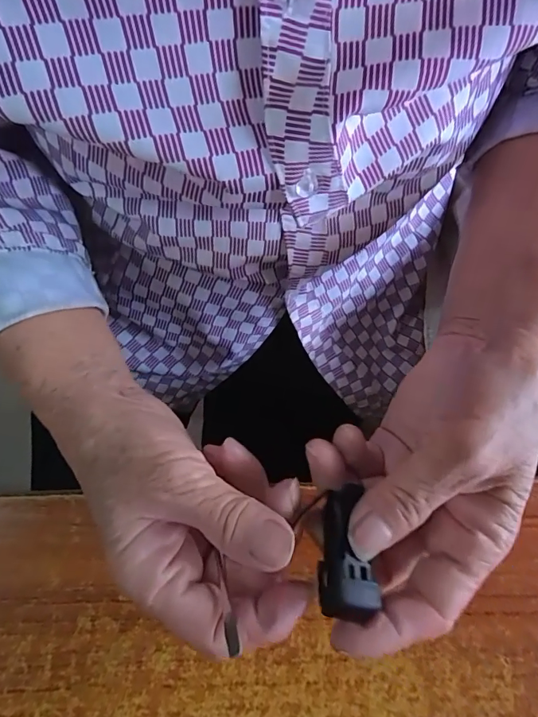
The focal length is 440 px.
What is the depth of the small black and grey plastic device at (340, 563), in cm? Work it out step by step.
Edge pixels: (344, 485), (361, 625)
Actual size ≈ 5.7 cm
Size in the image = √((361 − 344)² + (625 − 485)²) = 141 px
Distance = focal length × actual size / size in the image = 440 × 5.7 / 141 = 17.8 cm
